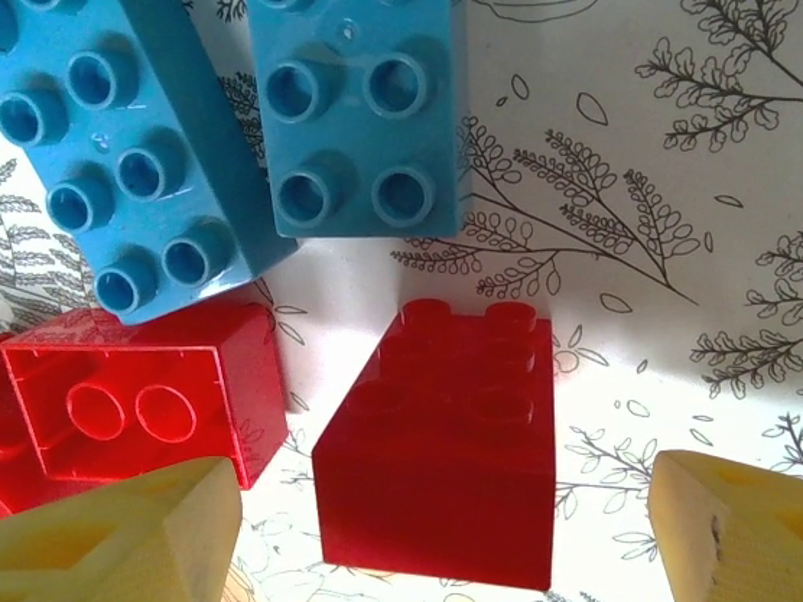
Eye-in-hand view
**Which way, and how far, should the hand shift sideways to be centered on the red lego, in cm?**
Roughly 0.1 cm to the left.

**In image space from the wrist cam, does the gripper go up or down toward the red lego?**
It has to go up to point at the red lego.

